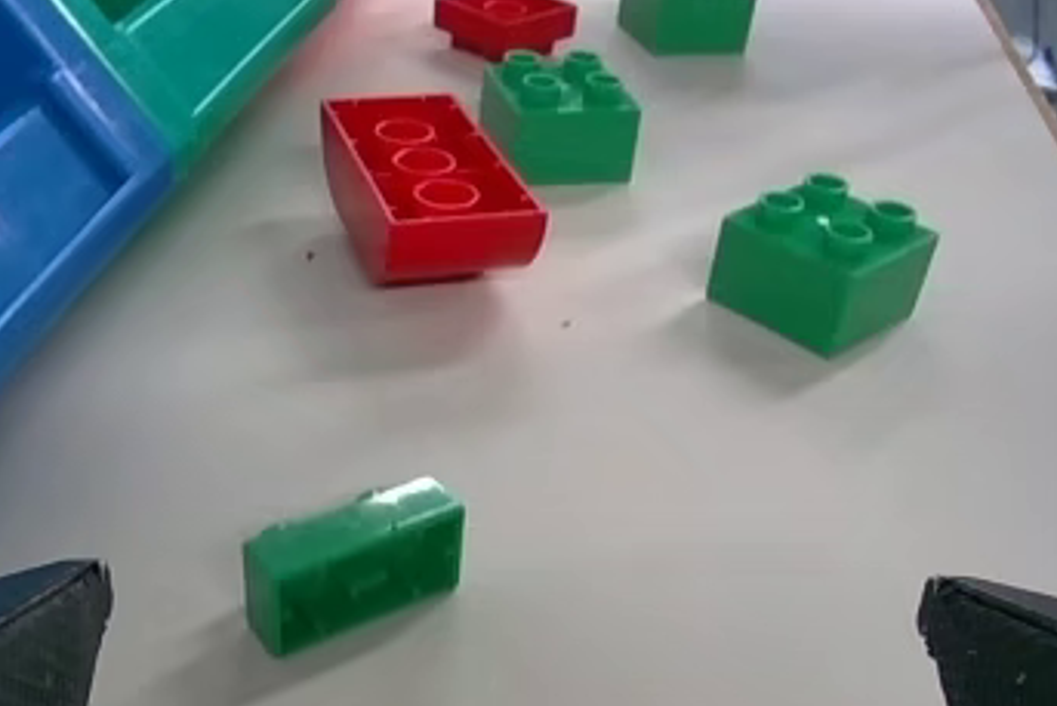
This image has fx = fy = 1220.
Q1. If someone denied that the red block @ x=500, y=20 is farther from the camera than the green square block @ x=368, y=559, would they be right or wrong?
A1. wrong

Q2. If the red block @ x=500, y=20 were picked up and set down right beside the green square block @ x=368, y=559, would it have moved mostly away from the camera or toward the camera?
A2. toward the camera

